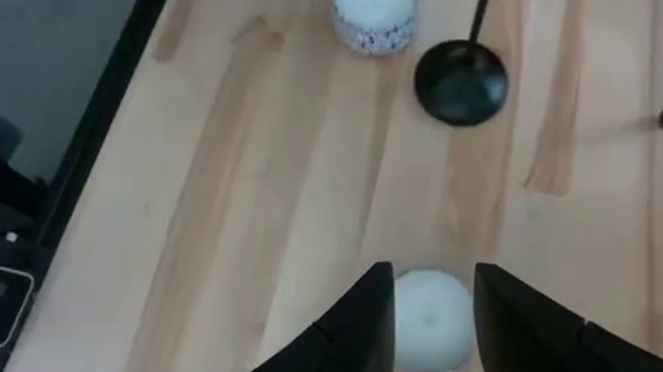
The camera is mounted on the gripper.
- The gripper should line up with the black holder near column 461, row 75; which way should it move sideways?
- right
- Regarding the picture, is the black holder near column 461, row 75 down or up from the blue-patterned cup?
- down
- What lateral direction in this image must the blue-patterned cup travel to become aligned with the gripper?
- right
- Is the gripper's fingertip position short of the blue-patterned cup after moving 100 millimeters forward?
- yes
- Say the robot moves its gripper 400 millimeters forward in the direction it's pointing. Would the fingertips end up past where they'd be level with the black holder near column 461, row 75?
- yes
